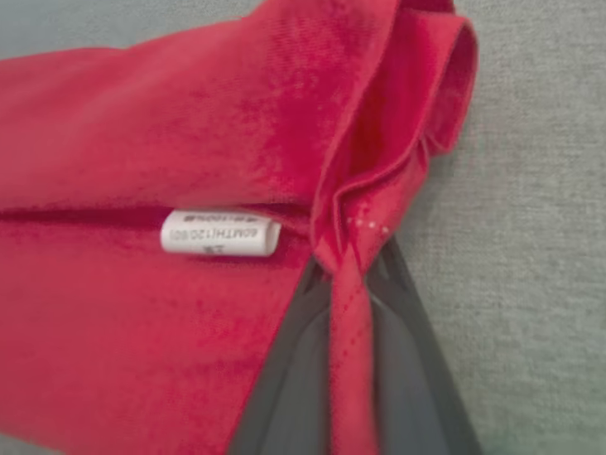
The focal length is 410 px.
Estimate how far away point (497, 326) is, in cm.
8.7
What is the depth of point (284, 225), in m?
0.10
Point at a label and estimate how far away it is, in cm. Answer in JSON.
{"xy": [219, 234], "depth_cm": 9.6}
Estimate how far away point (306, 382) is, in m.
0.06
